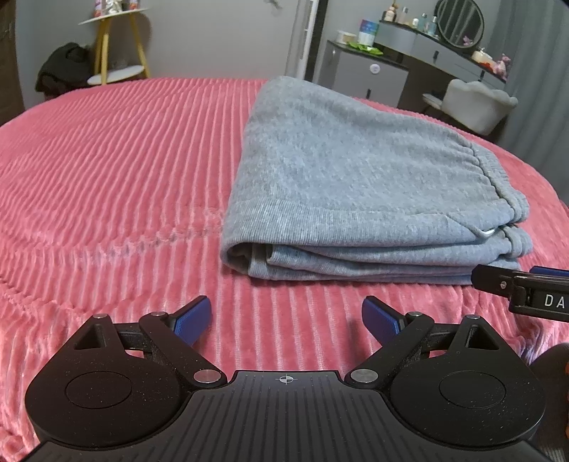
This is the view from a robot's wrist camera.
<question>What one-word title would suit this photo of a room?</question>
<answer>Bedroom</answer>
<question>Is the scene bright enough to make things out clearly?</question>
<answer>Yes, the scene is evenly and brightly lit.</answer>
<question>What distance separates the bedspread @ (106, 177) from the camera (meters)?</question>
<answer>It's 0.230 metres away.</answer>
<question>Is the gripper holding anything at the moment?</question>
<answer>No, nothing between its fingers</answer>
